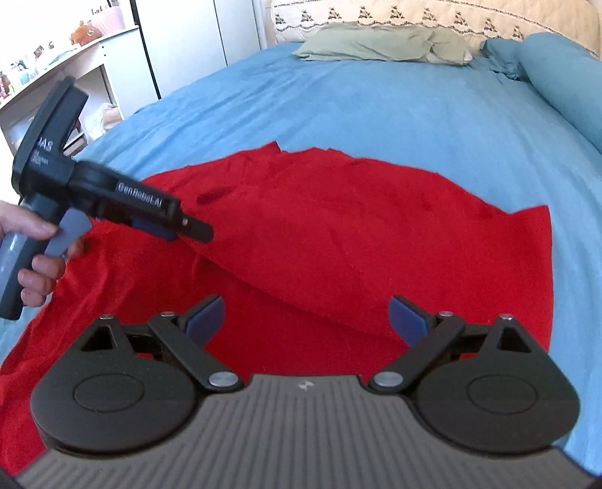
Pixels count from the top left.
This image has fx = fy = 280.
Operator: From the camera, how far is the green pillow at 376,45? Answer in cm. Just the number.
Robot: 79.7
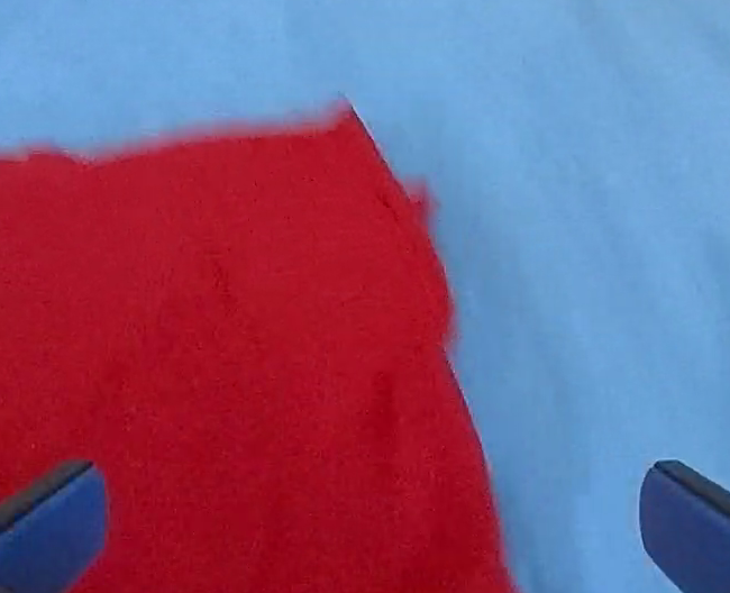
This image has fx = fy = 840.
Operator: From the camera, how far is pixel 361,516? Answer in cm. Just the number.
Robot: 24.7
